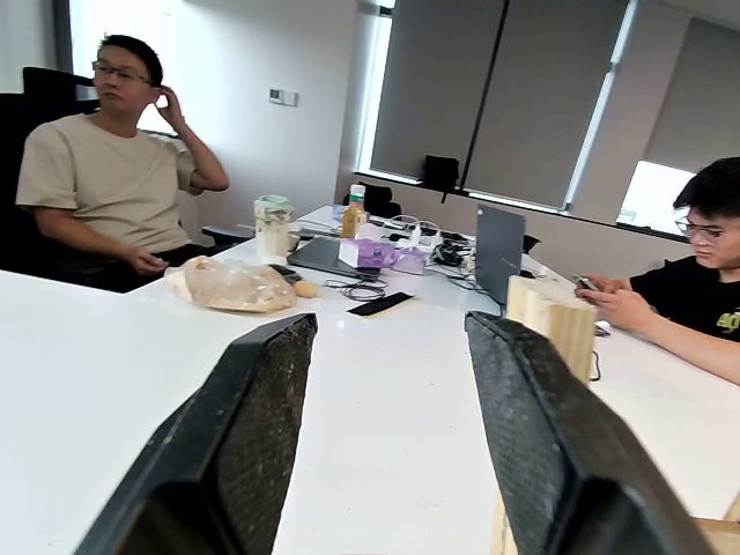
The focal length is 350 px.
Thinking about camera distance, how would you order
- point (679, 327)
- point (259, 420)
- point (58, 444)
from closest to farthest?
point (259, 420)
point (58, 444)
point (679, 327)

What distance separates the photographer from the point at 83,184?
3.100 feet

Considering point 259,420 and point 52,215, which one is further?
point 52,215

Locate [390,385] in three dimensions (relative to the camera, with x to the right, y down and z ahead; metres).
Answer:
(0.011, 0.112, 0.461)

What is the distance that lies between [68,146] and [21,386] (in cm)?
90.4

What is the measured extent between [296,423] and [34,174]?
4.068 feet

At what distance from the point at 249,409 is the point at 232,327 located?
50.2 cm

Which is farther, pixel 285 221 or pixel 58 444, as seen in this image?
pixel 285 221

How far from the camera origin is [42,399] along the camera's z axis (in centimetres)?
32.5

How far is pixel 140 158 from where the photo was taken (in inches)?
41.11

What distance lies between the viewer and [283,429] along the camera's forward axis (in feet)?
0.247

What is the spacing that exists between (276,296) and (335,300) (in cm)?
13.6

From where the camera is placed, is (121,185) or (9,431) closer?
(9,431)

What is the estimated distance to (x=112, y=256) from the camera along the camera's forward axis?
0.989 m

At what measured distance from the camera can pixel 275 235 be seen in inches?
32.51

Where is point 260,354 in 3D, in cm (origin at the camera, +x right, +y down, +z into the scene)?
(-2.4, 1.1, 6.9)

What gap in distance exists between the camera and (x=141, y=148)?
3.446ft

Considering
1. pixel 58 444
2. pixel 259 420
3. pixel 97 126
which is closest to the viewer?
pixel 259 420

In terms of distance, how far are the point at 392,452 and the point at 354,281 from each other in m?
0.524

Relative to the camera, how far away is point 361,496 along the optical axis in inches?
11.72

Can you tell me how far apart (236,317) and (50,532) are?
0.350 metres

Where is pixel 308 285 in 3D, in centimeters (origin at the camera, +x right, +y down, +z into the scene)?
(-14.6, -3.1, 69.1)

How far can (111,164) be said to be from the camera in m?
0.984
